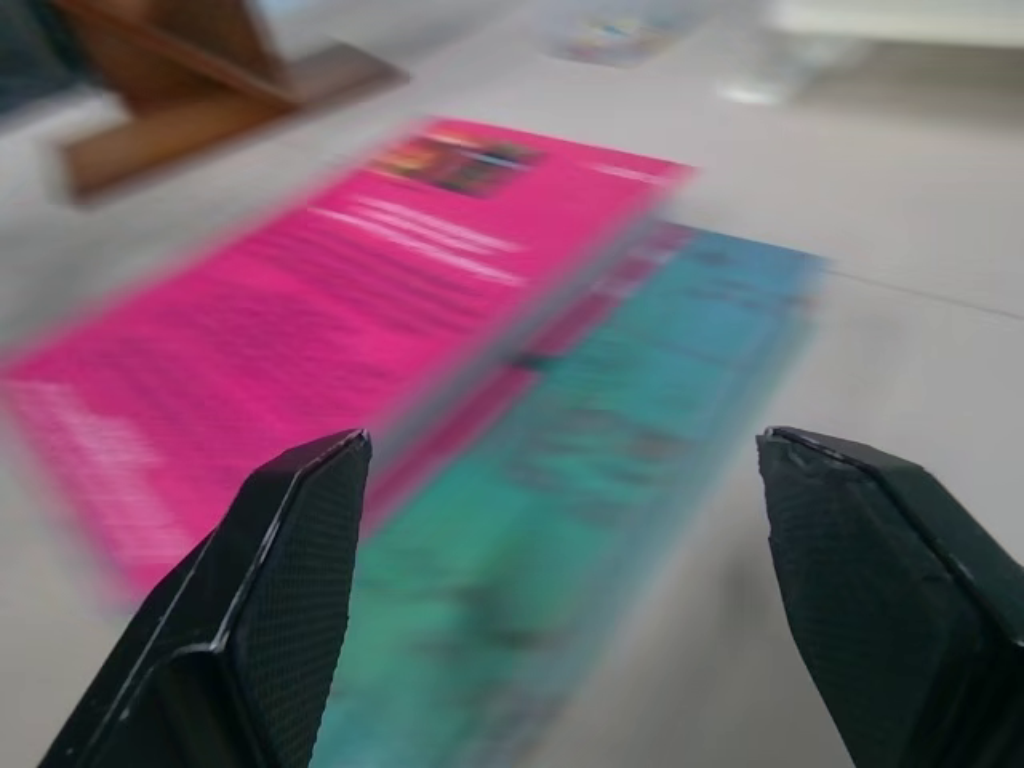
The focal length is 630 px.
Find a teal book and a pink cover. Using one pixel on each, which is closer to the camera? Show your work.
Teal book: pixel (492, 588), depth ≈ 15.6 cm
Pink cover: pixel (311, 327), depth ≈ 21.9 cm
Depths: 15.6 < 21.9
Answer: teal book
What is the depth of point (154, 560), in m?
0.158
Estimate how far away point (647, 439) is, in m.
0.185
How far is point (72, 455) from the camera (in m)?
0.193
